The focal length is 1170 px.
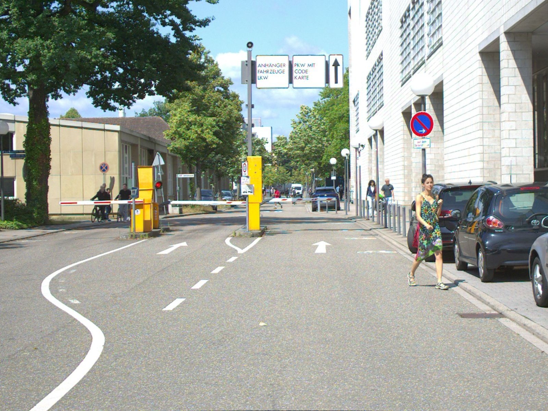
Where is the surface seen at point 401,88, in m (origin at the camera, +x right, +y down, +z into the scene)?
(6.47, -5.89, 59.26)

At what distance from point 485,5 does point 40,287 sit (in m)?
17.2

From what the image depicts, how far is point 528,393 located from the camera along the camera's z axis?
342 inches

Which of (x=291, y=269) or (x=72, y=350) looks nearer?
(x=72, y=350)

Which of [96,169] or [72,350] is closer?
[72,350]

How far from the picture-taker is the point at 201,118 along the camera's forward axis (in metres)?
74.2

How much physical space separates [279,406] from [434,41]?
3799 cm

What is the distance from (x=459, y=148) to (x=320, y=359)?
2714 centimetres

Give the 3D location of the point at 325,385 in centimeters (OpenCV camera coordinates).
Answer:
(39, 136, 893)

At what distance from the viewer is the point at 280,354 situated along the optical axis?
10.7 meters

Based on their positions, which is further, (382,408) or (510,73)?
(510,73)

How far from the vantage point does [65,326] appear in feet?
41.6

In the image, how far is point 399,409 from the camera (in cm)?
812

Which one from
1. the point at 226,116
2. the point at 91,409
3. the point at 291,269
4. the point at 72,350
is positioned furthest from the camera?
the point at 226,116

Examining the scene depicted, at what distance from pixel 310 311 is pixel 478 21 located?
1938cm

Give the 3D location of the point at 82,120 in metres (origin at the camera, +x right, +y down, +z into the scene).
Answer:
(-10.50, -4.60, 64.33)

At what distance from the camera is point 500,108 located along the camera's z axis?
1196 inches

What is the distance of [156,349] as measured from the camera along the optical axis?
1100 centimetres

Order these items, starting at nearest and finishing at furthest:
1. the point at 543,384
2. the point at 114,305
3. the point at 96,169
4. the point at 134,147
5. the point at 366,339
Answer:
the point at 543,384 < the point at 366,339 < the point at 114,305 < the point at 96,169 < the point at 134,147

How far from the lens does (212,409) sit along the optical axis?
805cm

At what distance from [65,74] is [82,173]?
13978 mm

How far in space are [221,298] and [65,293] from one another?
2.44 m

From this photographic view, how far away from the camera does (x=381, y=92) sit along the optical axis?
77.2 m
